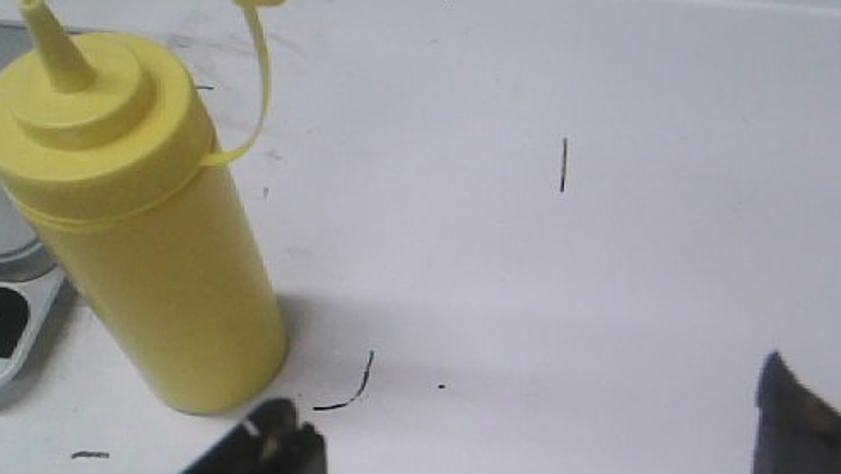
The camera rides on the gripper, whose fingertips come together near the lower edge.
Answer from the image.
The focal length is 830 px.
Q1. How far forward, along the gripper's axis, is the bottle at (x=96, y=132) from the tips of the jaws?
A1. 12.8 cm.

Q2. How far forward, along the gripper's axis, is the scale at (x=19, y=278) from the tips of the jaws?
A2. 23.8 cm.

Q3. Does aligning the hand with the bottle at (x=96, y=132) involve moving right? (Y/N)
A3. N.

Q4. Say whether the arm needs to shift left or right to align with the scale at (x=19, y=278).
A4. Left.

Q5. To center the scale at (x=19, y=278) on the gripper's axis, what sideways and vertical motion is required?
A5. 21.8 cm left; 7.9 cm down.

